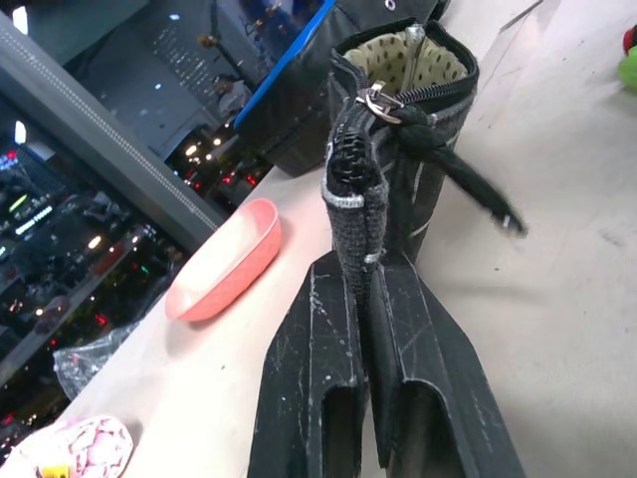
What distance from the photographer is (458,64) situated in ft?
0.44

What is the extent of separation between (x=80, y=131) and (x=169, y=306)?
46.4cm

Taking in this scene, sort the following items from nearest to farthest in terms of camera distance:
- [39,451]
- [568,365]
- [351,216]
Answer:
[351,216]
[568,365]
[39,451]

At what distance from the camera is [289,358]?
0.06m

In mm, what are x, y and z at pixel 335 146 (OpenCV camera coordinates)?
(3, -17, 72)

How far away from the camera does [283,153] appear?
481 millimetres

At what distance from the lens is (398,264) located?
0.254 ft

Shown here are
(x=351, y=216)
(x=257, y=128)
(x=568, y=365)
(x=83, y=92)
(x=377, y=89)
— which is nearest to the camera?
(x=351, y=216)

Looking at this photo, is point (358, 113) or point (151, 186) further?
point (151, 186)

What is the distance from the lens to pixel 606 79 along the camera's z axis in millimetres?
220

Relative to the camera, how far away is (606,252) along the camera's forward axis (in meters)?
0.15

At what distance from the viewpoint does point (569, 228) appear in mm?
165

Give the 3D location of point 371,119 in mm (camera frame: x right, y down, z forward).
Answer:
(11, -26, 83)

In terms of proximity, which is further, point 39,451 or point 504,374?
point 39,451

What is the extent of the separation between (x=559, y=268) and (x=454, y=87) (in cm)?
9.1

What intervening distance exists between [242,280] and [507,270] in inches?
9.11

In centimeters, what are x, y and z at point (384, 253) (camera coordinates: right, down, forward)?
(1.3, 0.2, 8.2)

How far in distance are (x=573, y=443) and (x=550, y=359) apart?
0.091 feet

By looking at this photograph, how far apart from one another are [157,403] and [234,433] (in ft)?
0.42

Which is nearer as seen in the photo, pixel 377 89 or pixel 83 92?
pixel 377 89

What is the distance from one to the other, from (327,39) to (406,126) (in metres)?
0.34

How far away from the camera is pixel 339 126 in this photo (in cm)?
7.9

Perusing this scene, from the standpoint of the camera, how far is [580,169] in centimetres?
18.5
